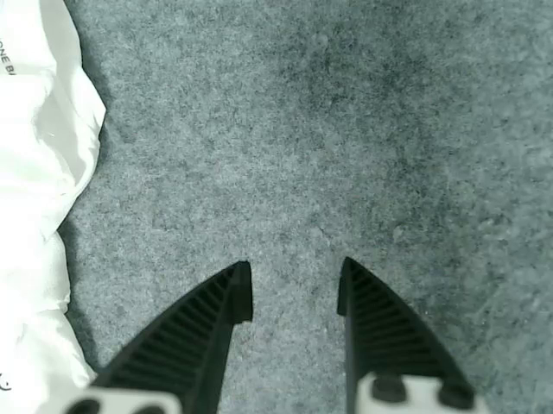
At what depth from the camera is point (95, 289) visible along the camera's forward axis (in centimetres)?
23.2

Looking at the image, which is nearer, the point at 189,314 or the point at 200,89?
the point at 189,314

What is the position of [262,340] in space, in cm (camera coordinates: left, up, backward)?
(0.8, -8.0, -23.5)

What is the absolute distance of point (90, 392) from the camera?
75 mm

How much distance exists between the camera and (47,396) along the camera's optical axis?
21.8cm

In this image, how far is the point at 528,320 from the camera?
0.745 ft

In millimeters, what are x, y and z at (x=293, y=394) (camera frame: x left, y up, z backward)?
(-11, -115, -241)

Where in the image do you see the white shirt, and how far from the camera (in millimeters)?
(34, 173), 188 millimeters

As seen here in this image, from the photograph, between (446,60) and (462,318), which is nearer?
(446,60)

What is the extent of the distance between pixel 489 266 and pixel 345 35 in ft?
0.490

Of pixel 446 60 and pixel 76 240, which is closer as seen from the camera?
pixel 446 60

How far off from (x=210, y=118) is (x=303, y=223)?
0.077m

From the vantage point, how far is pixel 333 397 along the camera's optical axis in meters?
0.241

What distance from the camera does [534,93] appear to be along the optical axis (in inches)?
7.96

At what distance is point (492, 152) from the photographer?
20.9cm

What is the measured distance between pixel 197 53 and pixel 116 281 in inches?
5.40

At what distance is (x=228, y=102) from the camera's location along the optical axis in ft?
0.683

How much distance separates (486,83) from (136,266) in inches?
8.48
